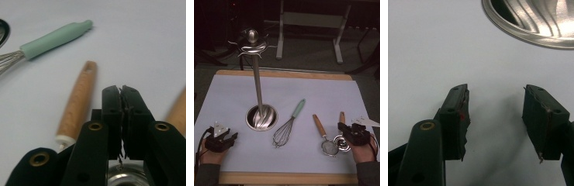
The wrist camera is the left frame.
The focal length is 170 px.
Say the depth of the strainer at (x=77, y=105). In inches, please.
I'd say 7.1 inches.
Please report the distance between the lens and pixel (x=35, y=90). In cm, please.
It's roughly 23.1 centimeters from the lens.
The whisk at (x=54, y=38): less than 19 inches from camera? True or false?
True.
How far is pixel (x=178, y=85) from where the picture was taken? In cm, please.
It's roughly 20.9 centimeters from the lens.
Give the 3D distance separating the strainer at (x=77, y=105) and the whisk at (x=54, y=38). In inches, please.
roughly 5.3 inches
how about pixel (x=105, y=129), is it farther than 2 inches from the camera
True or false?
True.
